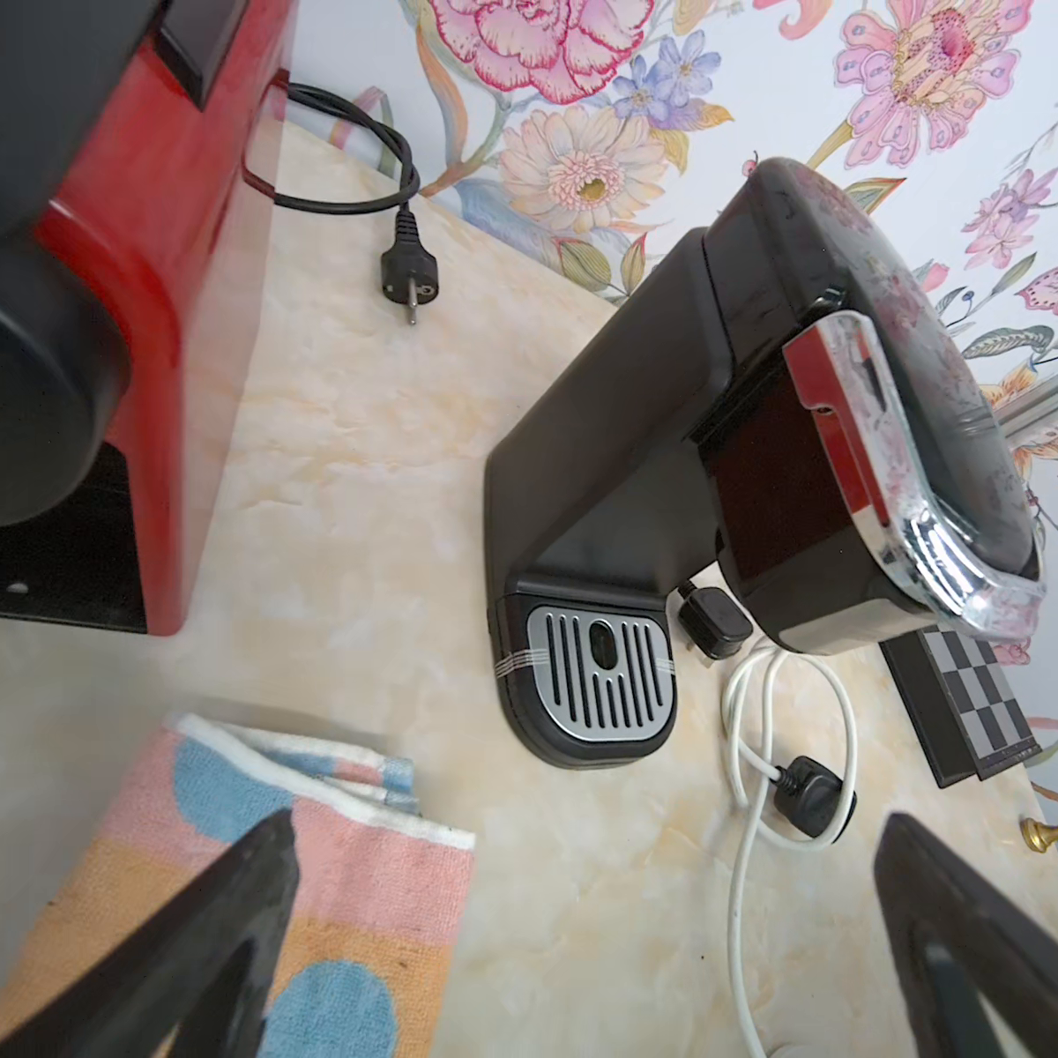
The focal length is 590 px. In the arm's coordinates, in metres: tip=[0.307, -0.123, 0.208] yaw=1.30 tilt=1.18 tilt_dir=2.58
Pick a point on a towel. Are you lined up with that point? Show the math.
Towel: at (383, 865)
Going straight down, the gripper lands at: (320, 915)
Gap right in the picture ≈ 0.019 m
Gap up in the picture ≈ 0.016 m
Picture right, in the arm's axes = (cos(yaw), sin(yaw)) = (cos(1.30), sin(1.30)) = (0.267, 0.964)
Picture up, in the arm's axes = (-sin(yaw), cos(yaw)) = (-0.964, 0.267)
Move = gap right * picture right + gap up * picture up = 0.019 * (0.267, 0.964) + 0.016 * (-0.964, 0.267) = (-0.010, 0.023) m
Target = tip + move = (0.307, -0.123) + (-0.010, 0.023) = (0.297, -0.100) m
Length of the move = sqrt((-0.010)^2 + 0.023^2) = 0.025 m
Lined up (within 0.02 m)? 0.025 >= 0.02, so no
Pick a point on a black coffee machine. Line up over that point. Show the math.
Black coffee machine: at (766, 428)
Going straight down, the gripper lands at: (320, 915)
Gap right in the picture ≈ 0.084 m
Gap up in the picture ≈ 0.138 m
Picture right, in the arm's axes = (cos(yaw), sin(yaw)) = (cos(1.30), sin(1.30)) = (0.267, 0.964)
Picture up, in the arm's axes = (-sin(yaw), cos(yaw)) = (-0.964, 0.267)
Move = gap right * picture right + gap up * picture up = 0.084 * (0.267, 0.964) + 0.138 * (-0.964, 0.267) = (-0.111, 0.118) m
Target = tip + move = (0.307, -0.123) + (-0.111, 0.118) = (0.196, -0.005) m
Length of the move = sqrt((-0.111)^2 + 0.118^2) = 0.162 m
Already lined up (within 0.02 m)? 0.162 >= 0.02, so no
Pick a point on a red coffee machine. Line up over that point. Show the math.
Red coffee machine: at (13, 167)
Going straight down, the gripper lands at: (320, 915)
Gap right in the picture ≈ -0.108 m
Gap up in the picture ≈ 0.078 m
Picture right, in the arm's axes = (cos(yaw), sin(yaw)) = (cos(1.30), sin(1.30)) = (0.267, 0.964)
Picture up, in the arm's axes = (-sin(yaw), cos(yaw)) = (-0.964, 0.267)
Move = gap right * picture right + gap up * picture up = -0.108 * (0.267, 0.964) + 0.078 * (-0.964, 0.267) = (-0.104, -0.083) m
Target = tip + move = (0.307, -0.123) + (-0.104, -0.083) = (0.203, -0.206) m
Length of the move = sqrt((-0.104)^2 + (-0.083)^2) = 0.133 m
Already lined up (within 0.02 m)? 0.133 >= 0.02, so no
